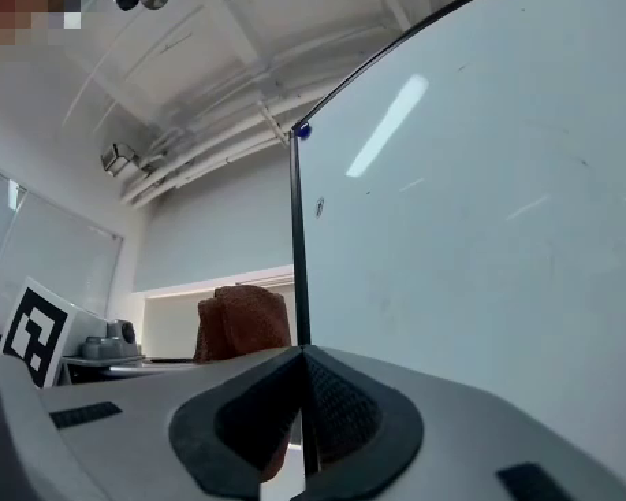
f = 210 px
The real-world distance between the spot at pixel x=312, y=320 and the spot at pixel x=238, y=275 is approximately 52.2 inches.
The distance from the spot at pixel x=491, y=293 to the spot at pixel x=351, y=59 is 94.6 inches.
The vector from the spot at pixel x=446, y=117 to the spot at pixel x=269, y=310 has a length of 9.3 inches.
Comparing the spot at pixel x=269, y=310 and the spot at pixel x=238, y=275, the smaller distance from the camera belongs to the spot at pixel x=269, y=310.
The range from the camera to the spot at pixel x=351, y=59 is 61.9 inches.
